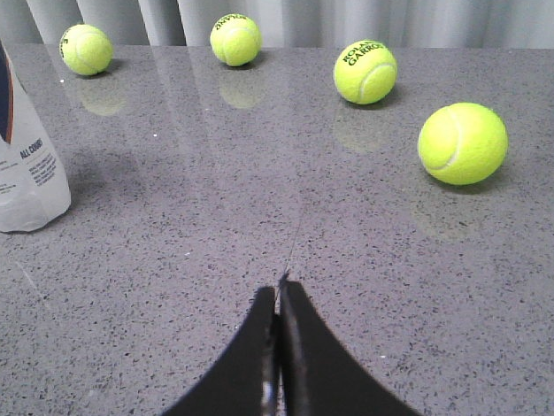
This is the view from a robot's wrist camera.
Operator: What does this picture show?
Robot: It shows several tennis balls and part of a white and dark cylindrical object on a speckled grey surface, with a dark pointed gripper reaching in from the bottom.
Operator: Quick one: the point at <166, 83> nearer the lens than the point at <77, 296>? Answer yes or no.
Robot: no
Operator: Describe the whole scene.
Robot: Four yellow-green tennis balls are spread across the far part of a speckled grey countertop. A rounded white object with a dark upper section is partly visible at the left edge. A dark gripper with a narrow tip points into the scene from the bottom, and the middle of the counter is empty.
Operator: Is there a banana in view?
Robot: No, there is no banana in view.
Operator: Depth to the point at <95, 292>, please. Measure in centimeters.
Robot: Somewhere near 31.0 centimetres.
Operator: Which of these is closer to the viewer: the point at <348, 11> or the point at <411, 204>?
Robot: Closer: the point at <411, 204>
